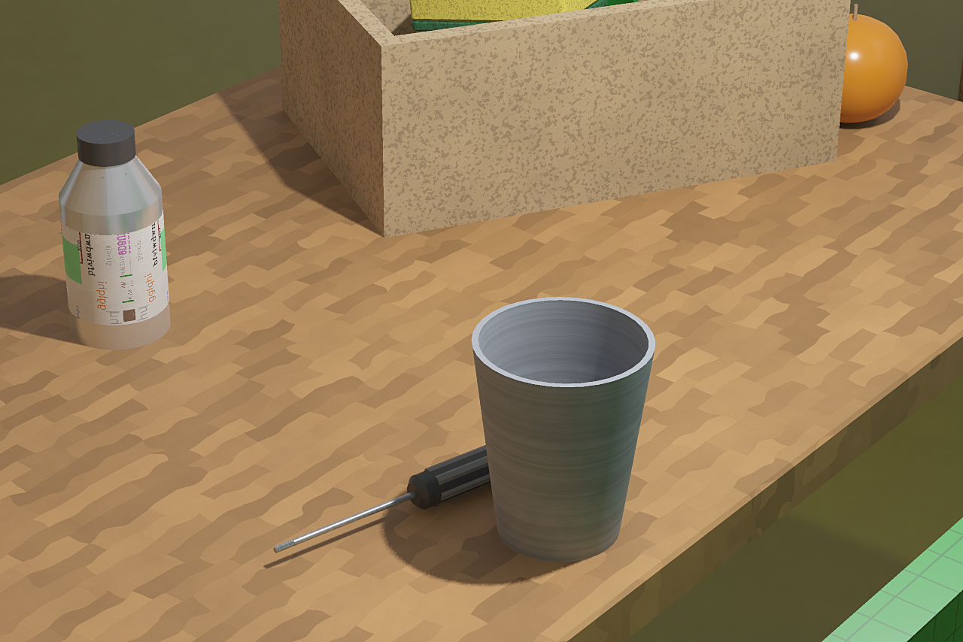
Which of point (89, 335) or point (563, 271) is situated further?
point (563, 271)

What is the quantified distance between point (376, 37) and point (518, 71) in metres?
0.087

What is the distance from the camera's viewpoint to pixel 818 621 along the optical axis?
2343 millimetres

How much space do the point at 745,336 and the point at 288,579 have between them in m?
0.324

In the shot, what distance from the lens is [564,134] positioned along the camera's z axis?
4.438 feet

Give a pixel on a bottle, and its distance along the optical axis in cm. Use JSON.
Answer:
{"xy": [113, 242], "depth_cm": 119.1}

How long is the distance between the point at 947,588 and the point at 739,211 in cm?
66.6

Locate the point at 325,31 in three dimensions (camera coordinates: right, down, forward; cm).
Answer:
(-9.4, -17.4, 137.9)

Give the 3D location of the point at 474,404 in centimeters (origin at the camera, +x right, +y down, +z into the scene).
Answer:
(-0.4, 4.3, 117.4)

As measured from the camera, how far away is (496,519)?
3.506 ft

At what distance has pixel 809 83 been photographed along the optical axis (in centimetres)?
140.2

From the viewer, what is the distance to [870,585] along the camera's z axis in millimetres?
2398

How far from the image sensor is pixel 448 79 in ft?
4.287

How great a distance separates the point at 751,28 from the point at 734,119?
0.192ft

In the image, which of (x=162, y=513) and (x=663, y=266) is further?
(x=663, y=266)

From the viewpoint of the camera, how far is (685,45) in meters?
1.356

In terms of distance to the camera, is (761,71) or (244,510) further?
(761,71)

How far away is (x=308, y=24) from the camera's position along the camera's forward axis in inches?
55.56
